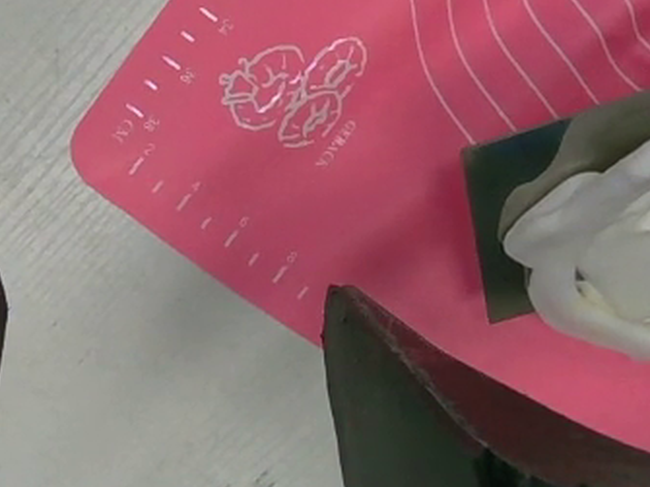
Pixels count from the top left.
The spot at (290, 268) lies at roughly 27.4 cm from the camera.
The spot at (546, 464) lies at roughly 7.7 cm from the camera.
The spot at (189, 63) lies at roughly 26.2 cm from the camera.
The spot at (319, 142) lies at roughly 27.0 cm from the camera.
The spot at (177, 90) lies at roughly 26.3 cm from the camera.
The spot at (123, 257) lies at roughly 26.9 cm from the camera.
